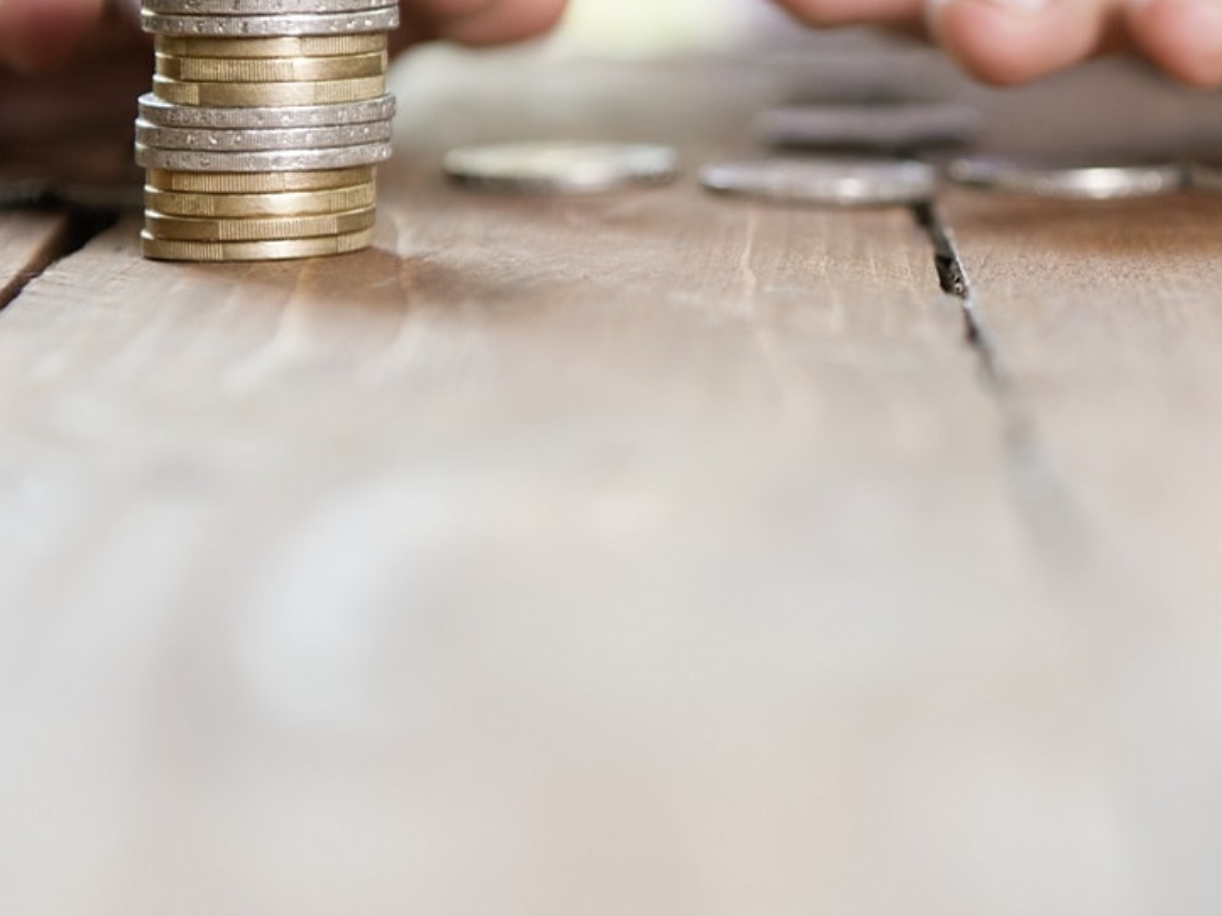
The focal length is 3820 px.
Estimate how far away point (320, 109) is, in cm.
38.9
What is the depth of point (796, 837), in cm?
25.2
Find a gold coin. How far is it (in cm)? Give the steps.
Location: (271, 44)
Edges: (158, 44), (382, 44)
Apparent size = 382 − 158 = 224 px
Physical size ≈ 2.3 cm
Distance = focal length × physical size / apparent size = 3820 × 2.3 / 224 = 39.2 cm
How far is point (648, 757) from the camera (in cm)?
25.9
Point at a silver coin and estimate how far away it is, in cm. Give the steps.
Location: (262, 117)
Edges: (139, 117), (391, 114)
Apparent size = √((391 − 139)² + (117 − 114)²) = 252 px
Physical size ≈ 2.6 cm
Distance = focal length × physical size / apparent size = 3820 × 2.6 / 252 = 39.4 cm
